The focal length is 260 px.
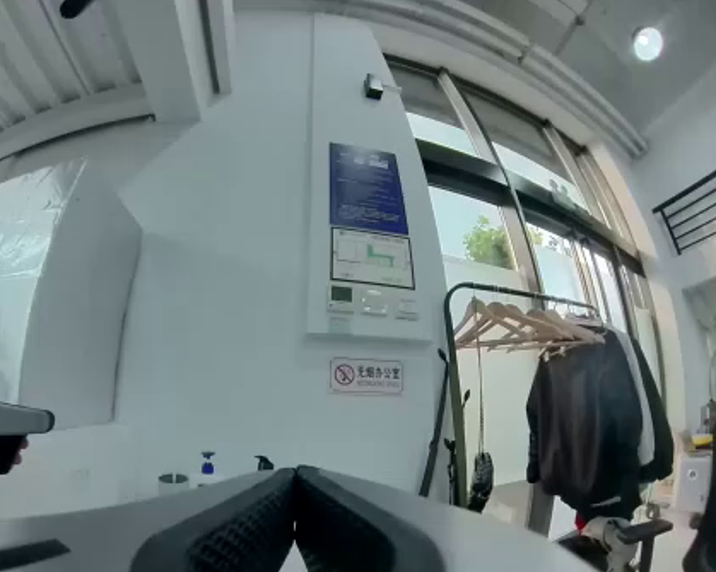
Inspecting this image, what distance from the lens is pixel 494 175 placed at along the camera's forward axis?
1857 millimetres

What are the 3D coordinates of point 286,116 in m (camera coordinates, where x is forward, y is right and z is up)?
(1.158, -0.311, 0.844)

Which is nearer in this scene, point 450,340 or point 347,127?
point 450,340

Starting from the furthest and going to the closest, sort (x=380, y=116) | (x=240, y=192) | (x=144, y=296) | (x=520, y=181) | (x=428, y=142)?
(x=520, y=181), (x=428, y=142), (x=380, y=116), (x=240, y=192), (x=144, y=296)

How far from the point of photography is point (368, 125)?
1.237 metres

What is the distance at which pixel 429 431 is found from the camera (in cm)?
78.6

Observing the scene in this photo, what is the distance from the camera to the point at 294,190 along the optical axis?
38.81 inches

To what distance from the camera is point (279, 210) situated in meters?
0.929

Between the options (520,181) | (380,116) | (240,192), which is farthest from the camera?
(520,181)

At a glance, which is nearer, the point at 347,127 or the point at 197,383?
the point at 197,383

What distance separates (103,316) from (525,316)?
138.2 cm

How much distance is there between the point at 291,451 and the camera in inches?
24.86

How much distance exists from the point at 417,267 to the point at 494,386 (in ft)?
2.503

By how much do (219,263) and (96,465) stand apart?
27.37 inches

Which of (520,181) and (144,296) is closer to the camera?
(144,296)

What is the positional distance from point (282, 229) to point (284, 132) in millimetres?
556

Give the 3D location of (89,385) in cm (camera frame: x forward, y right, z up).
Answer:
(40.6, -68.8, -23.0)

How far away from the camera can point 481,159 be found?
73.68 inches

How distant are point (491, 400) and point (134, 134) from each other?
85.59 inches

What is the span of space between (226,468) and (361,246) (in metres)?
0.843

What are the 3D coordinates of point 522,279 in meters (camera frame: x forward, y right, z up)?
(1.699, 1.119, 0.079)

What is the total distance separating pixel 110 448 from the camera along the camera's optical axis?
14.70 inches

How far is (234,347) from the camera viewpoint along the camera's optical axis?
0.697m
